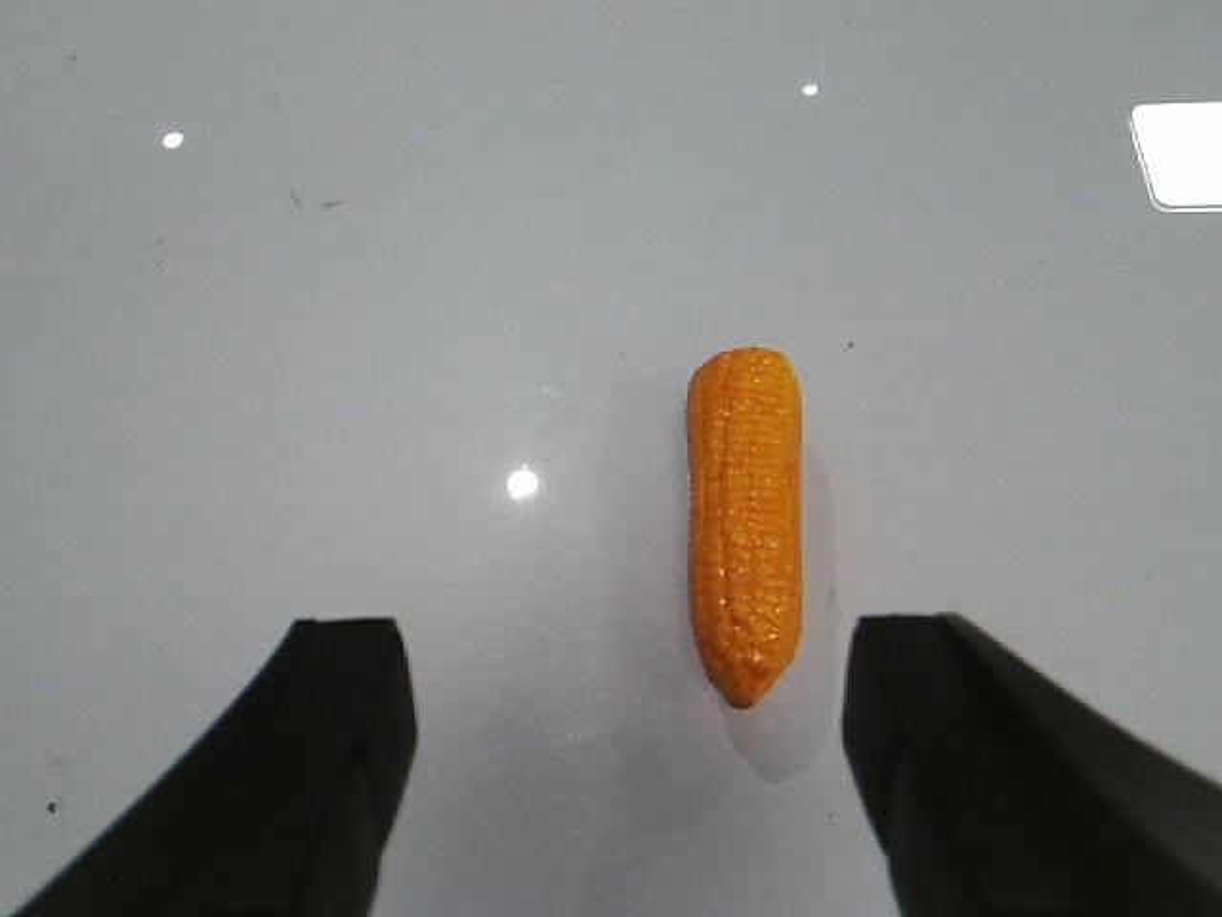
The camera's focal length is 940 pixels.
**Along its longest axis, how long is the corn @ x=745, y=400? (in meters) Number only.**
0.130

**how wide the corn @ x=745, y=400 is? (in meters) Number only.**
0.036

